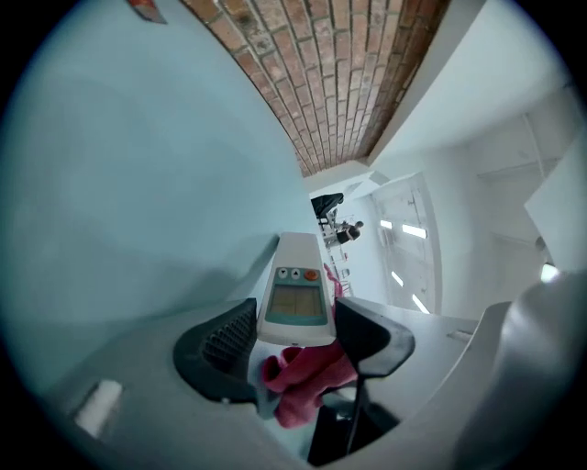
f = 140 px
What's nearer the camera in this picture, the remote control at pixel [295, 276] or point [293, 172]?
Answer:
the remote control at pixel [295, 276]
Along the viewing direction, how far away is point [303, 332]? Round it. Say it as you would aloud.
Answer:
nine centimetres
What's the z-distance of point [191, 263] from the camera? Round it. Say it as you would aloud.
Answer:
seven centimetres
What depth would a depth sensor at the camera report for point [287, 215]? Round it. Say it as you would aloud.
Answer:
twenty-nine centimetres
